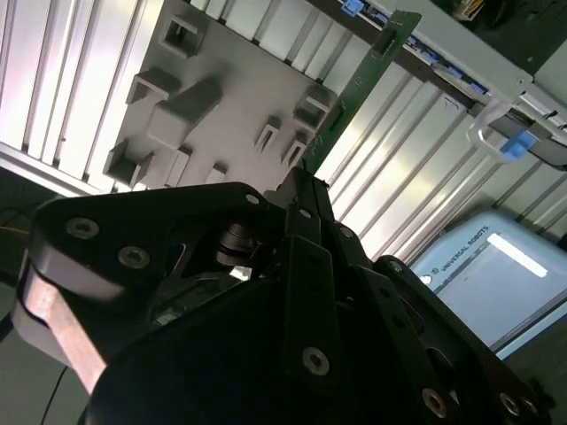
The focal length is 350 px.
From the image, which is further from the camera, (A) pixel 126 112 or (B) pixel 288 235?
(A) pixel 126 112

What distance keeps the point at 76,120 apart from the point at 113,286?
43.4 centimetres

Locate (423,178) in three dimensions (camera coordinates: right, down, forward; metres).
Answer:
(0.177, -0.039, 0.436)

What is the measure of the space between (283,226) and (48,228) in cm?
7.1

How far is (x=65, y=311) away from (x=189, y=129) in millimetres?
226

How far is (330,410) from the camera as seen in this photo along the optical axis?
6.5cm

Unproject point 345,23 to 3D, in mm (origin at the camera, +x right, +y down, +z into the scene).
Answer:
(62, -183, 342)

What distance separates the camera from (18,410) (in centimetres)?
148.0

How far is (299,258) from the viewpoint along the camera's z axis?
0.307 feet

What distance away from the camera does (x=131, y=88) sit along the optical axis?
1.156ft

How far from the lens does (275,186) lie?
44.4cm

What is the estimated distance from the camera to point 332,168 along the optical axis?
436 mm

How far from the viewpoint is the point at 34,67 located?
1.291ft

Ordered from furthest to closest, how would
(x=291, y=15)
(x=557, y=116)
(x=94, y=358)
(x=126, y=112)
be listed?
1. (x=126, y=112)
2. (x=291, y=15)
3. (x=557, y=116)
4. (x=94, y=358)

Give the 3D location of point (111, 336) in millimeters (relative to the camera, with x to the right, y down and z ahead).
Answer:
(-33, 24, 67)

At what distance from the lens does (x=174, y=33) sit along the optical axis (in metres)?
0.338

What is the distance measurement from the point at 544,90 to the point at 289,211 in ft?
0.676

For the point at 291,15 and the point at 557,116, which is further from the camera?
the point at 291,15

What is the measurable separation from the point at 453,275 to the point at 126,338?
48.1 cm

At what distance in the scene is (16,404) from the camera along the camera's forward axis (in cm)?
149.0

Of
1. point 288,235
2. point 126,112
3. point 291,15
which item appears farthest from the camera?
point 126,112

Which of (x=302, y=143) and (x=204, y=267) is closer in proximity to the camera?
(x=204, y=267)

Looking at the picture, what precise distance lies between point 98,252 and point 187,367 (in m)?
0.030
